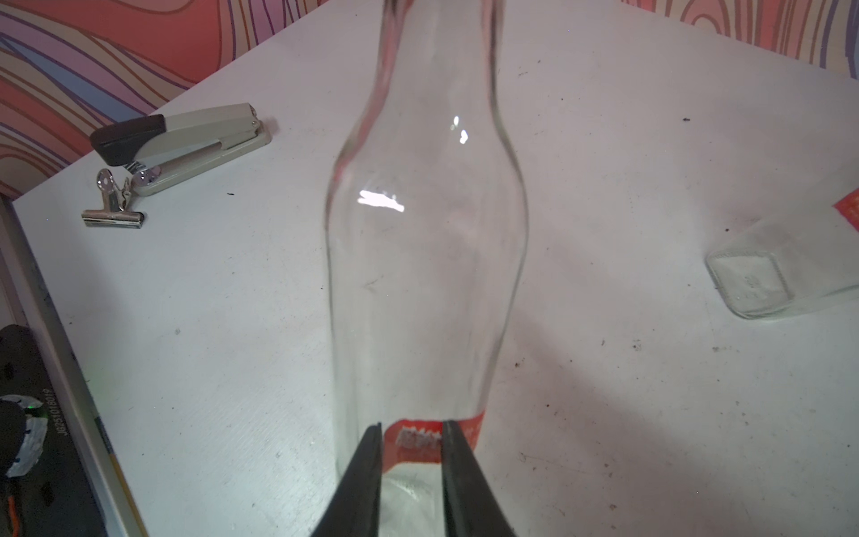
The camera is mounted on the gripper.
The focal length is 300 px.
(1) How far must I translate sideways so my jaws align with the bottle at (765, 258)? Roughly is fine.
Solution: right by 28 centimetres
(2) Would the hand remain short of the bottle at (765, 258) following a 27 centimetres forward move along its axis? Reply YES or NO.
Solution: NO
